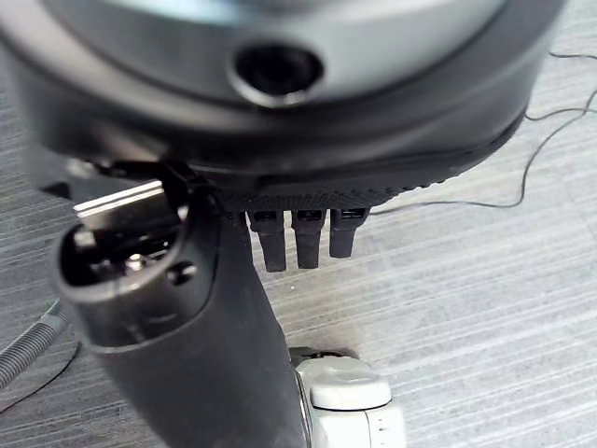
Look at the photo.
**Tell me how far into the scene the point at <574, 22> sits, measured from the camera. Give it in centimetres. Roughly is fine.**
67 cm

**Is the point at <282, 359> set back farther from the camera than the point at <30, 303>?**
No

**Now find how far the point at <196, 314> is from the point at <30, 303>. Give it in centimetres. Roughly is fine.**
92 cm

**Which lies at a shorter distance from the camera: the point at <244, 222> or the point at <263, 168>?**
The point at <263, 168>

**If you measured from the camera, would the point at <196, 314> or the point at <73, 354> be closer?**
The point at <196, 314>

